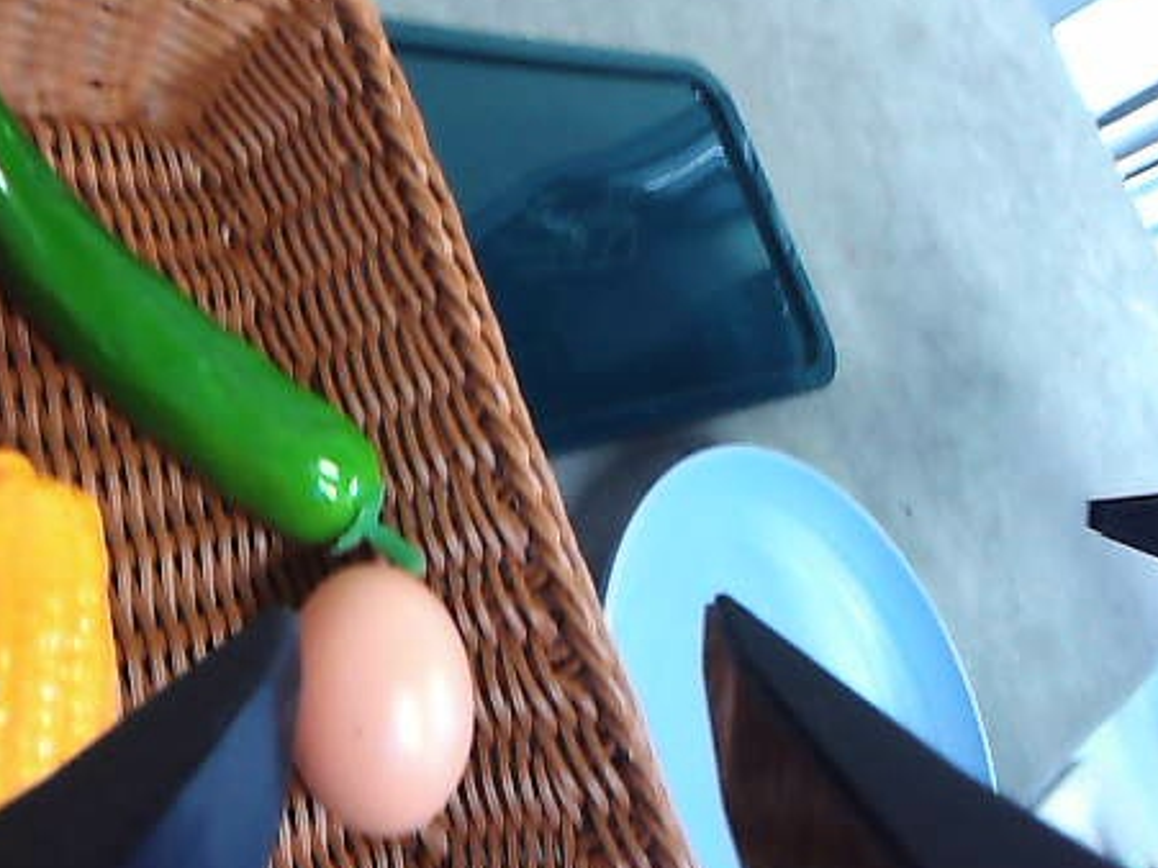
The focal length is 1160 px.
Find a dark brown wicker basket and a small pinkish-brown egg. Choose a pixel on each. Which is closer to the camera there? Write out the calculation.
Dark brown wicker basket: at (512, 504), depth: about 29.4 cm
Small pinkish-brown egg: at (383, 702), depth: about 25.4 cm
Compare the depths: 25.4 < 29.4
Answer: small pinkish-brown egg
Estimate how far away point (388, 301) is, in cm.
31.0
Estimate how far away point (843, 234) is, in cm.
58.9
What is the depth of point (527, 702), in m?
0.287
